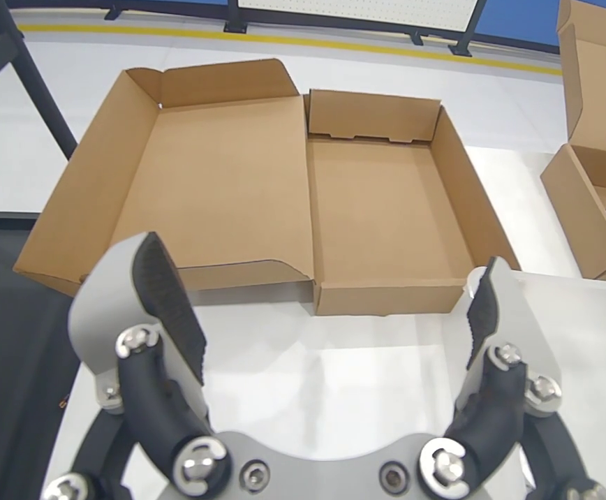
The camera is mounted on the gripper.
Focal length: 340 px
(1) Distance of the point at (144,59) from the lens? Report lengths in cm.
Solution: I'd estimate 149.5 centimeters.
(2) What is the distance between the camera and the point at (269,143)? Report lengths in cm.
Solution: I'd estimate 40.6 centimeters.
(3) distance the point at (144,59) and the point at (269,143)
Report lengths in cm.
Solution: roughly 148.5 centimeters
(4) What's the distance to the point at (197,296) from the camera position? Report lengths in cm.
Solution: Looks like 35.2 centimeters.
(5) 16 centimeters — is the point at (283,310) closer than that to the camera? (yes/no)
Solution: no
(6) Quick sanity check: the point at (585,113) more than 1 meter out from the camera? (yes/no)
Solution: no
